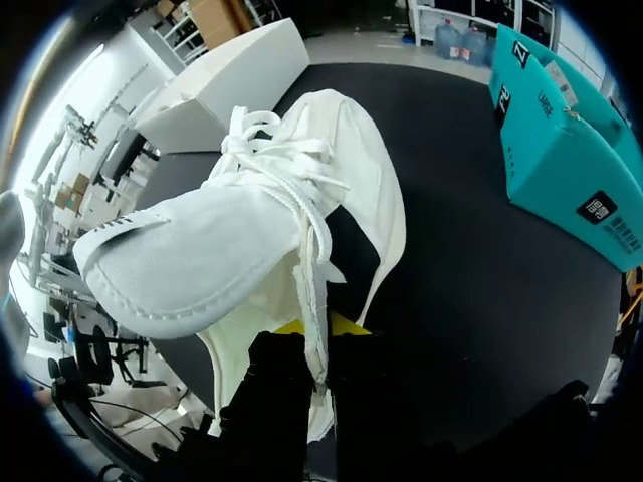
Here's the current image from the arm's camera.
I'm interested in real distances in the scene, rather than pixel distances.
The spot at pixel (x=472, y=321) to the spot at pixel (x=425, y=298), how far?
6.1 centimetres.
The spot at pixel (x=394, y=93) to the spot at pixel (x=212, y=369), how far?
51.3 centimetres.
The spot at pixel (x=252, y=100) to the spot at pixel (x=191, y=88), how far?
40.0 centimetres.
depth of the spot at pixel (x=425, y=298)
18.7 centimetres.
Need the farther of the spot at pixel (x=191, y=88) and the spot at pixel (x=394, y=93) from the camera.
The spot at pixel (x=191, y=88).
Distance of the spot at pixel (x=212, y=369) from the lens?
22.3 centimetres.
